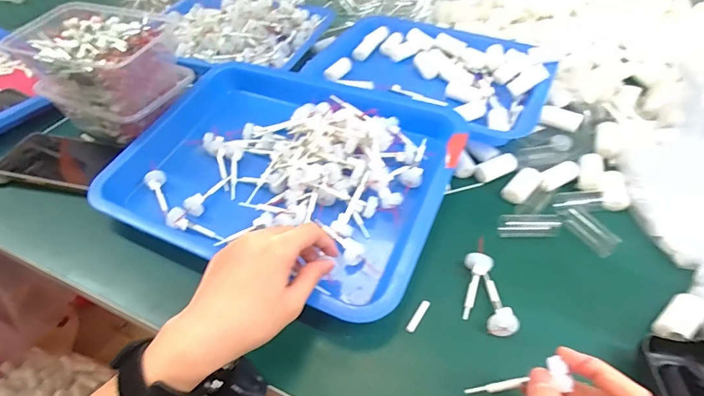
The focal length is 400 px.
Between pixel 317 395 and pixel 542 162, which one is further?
pixel 542 162

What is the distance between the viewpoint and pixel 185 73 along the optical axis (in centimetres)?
48.3

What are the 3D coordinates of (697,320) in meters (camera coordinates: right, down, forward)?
(0.262, 0.095, 0.328)

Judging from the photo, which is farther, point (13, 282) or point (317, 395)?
point (13, 282)

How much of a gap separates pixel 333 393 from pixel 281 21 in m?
0.54

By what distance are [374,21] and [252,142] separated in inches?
11.86

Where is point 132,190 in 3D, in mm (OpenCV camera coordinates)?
(-239, -8, 417)

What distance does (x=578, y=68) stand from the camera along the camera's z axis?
1.922 feet

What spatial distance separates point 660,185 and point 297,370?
1.313ft

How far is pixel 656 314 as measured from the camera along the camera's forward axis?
33.7 cm

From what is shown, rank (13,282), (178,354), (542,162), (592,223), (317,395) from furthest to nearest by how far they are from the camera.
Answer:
(13,282), (542,162), (592,223), (317,395), (178,354)

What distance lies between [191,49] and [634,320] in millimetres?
594

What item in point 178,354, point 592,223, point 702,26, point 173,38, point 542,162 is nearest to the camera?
point 178,354

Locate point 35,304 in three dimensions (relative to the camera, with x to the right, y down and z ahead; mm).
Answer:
(-710, 239, 831)

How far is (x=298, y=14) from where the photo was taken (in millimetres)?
623

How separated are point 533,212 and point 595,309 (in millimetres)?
102

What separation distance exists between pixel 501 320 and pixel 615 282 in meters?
0.12

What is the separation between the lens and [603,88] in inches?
20.65

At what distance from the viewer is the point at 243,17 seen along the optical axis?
0.59 metres

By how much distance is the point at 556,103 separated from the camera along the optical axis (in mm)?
509

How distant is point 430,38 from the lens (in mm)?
593

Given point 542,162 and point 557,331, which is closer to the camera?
point 557,331

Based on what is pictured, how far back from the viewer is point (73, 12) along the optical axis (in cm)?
44.6
